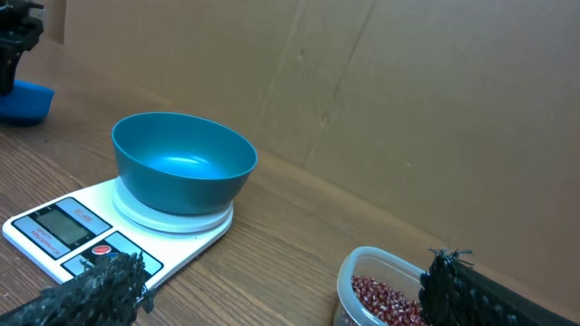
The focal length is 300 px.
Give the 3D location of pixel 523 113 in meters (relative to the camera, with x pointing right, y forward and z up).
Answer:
(0.397, 0.490, 0.081)

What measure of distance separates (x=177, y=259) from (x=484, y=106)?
53.9 cm

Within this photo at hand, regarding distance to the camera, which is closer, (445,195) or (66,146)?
(66,146)

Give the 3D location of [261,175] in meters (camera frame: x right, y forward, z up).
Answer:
(-0.050, 0.568, -0.026)

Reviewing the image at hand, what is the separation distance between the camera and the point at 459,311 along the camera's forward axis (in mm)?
80

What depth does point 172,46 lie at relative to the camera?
2.362 ft

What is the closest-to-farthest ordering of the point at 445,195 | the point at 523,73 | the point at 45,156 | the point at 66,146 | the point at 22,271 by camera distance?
the point at 22,271, the point at 45,156, the point at 66,146, the point at 523,73, the point at 445,195

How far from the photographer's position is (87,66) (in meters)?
0.772

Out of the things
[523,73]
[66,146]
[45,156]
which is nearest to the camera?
[45,156]

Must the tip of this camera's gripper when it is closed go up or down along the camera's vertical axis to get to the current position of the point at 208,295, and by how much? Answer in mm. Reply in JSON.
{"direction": "down", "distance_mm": 100}

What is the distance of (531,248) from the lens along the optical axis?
0.530 meters

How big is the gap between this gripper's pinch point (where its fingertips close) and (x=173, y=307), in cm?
22.9

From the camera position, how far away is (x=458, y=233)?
572 millimetres

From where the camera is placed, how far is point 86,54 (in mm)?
833

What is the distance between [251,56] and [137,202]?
44.0 centimetres

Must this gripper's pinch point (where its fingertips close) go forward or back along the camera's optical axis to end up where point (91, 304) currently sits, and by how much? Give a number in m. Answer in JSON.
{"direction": "back", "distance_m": 0.024}

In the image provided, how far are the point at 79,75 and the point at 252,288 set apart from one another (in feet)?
2.248

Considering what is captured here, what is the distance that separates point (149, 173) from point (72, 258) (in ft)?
0.324

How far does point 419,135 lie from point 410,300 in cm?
32.8

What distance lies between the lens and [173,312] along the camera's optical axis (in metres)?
0.267

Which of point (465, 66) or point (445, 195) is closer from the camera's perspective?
point (465, 66)

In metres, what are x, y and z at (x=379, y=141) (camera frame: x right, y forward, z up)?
(0.184, 0.590, 0.040)

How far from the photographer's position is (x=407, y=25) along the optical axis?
0.526 meters

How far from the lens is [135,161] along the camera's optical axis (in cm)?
28.1

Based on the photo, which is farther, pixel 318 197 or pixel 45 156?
pixel 318 197

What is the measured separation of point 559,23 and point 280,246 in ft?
1.774

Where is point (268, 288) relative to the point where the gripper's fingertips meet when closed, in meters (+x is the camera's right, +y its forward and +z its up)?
(-0.021, 0.236, -0.108)
